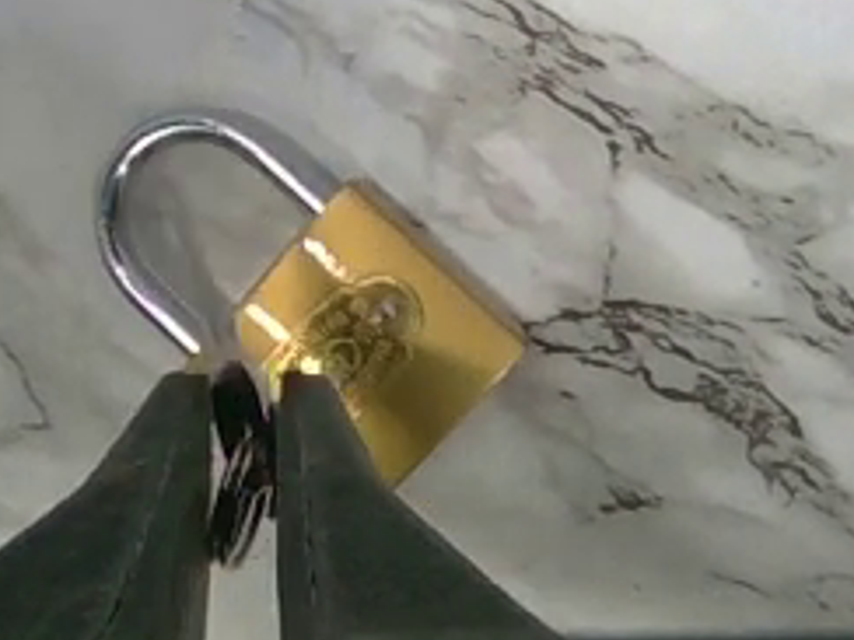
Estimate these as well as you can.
(1) How far is the brass padlock from where the picture was taken? Answer in centimetres. Use a full sentence.
Solution: The distance between the lens and the brass padlock is 17.3 cm.
(2) Longest visible extent of the brass padlock? Answer in centimetres. Use a full sentence.
Solution: The true length of the brass padlock, not its pixel size, is 6.0 cm.
(3) Set the gripper width for the brass padlock: how wide is it? Answer in centimetres. Use a full sentence.
Solution: The width of the brass padlock is 2.8 cm.
